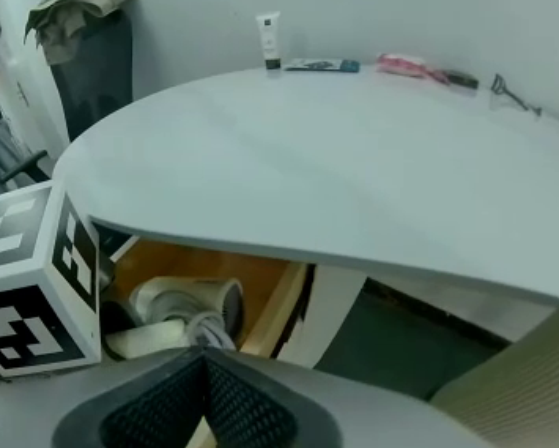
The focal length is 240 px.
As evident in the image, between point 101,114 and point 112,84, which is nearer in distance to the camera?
point 112,84

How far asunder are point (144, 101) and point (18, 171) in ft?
2.539

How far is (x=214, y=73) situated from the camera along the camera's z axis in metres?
0.659

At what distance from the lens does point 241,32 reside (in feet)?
1.812

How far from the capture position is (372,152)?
16.9 cm

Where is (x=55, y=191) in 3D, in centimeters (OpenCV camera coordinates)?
(-10.9, -1.8, 8.4)

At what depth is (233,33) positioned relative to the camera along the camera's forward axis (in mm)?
560

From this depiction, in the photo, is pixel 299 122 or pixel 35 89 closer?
pixel 299 122

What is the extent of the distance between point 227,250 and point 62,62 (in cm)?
103.2

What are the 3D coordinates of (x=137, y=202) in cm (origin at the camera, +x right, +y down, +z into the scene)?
(-8.4, -1.4, 12.6)

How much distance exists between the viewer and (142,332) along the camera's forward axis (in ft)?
0.540

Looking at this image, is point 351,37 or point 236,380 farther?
point 351,37

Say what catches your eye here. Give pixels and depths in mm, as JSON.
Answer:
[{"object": "drawer", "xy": [282, 292], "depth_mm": 230}, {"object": "hair dryer", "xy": [178, 305], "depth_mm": 185}]

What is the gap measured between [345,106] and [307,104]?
0.040 metres

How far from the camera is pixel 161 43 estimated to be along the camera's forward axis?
25.07 inches

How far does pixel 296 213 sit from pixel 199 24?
2.533 ft

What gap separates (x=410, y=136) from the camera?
19.4 centimetres

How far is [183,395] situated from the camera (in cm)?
7.8
